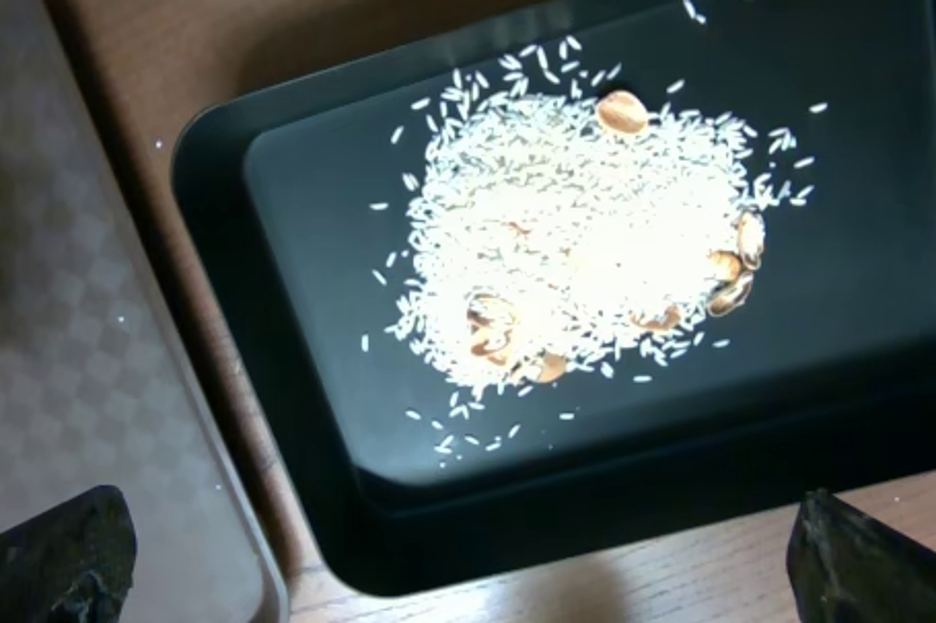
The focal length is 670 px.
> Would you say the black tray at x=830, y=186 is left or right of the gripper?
right
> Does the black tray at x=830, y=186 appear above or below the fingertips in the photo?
above
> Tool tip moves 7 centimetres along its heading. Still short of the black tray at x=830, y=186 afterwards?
yes
